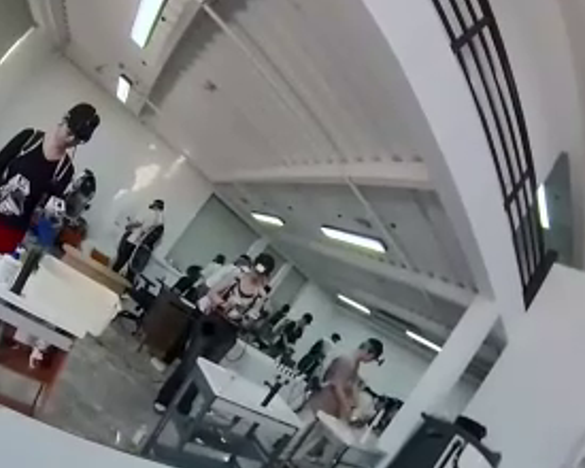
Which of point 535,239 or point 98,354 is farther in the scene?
point 535,239

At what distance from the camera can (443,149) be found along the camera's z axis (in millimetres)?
1979

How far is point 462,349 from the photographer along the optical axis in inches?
102.94

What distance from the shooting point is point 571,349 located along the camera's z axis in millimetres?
2500

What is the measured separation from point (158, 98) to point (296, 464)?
206.73 inches

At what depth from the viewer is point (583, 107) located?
2935 mm

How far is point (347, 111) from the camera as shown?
9.046ft

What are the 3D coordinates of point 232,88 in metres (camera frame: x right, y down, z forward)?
(-0.645, -1.581, 3.602)

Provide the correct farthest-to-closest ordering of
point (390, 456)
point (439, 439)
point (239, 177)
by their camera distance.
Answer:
1. point (239, 177)
2. point (390, 456)
3. point (439, 439)

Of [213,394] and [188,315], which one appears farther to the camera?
[188,315]

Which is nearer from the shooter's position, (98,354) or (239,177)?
(98,354)

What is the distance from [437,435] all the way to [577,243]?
13.714 feet

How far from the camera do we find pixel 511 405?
2.493 metres

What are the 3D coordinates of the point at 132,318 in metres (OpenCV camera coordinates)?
(-2.218, 1.024, 4.185)

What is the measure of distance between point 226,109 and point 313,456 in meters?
4.015

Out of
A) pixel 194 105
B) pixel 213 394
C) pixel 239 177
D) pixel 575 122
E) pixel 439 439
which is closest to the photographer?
pixel 213 394

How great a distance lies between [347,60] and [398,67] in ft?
2.220

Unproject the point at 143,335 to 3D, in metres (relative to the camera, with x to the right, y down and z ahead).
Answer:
(-1.788, 1.083, 3.561)

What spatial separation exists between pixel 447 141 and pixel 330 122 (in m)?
1.285

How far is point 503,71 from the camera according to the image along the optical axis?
2.473 m

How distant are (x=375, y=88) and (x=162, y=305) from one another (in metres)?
3.027

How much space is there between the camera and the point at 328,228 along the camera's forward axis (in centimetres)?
427.2

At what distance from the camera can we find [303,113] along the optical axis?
3.181m
